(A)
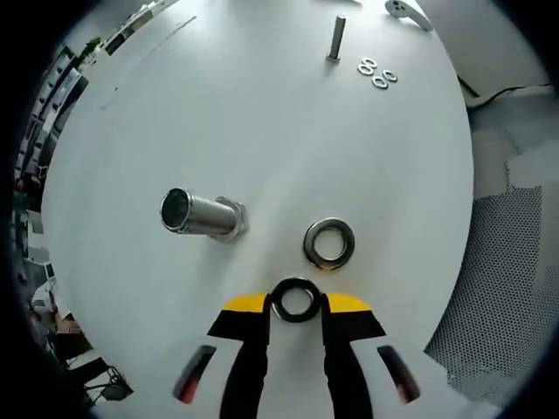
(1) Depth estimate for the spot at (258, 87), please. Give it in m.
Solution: 0.144m.
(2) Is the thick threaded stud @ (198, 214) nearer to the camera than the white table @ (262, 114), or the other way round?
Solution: The thick threaded stud.
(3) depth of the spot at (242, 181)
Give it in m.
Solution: 0.132m.
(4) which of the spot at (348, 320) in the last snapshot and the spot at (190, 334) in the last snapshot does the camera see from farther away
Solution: The spot at (190, 334) in the last snapshot.
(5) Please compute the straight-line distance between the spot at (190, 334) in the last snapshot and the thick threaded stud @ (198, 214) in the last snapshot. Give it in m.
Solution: 0.126m.
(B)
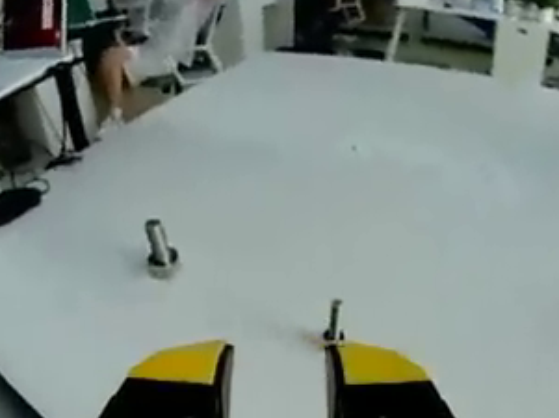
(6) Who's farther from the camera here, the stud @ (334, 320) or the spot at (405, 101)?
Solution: The spot at (405, 101).
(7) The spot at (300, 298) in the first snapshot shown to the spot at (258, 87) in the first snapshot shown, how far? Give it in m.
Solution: 0.184m.
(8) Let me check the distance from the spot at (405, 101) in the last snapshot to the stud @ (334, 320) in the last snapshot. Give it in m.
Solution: 0.641m.
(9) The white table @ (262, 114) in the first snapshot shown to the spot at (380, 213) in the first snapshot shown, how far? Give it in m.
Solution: 0.124m.
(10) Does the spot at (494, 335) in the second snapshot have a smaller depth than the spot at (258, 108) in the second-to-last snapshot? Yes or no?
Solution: No.
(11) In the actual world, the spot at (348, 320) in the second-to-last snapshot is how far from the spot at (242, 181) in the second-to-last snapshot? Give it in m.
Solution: 0.113m.
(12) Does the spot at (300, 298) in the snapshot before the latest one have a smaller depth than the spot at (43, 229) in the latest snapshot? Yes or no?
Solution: Yes.
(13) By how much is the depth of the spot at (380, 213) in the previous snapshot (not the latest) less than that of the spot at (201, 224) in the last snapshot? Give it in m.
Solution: 0.366m.
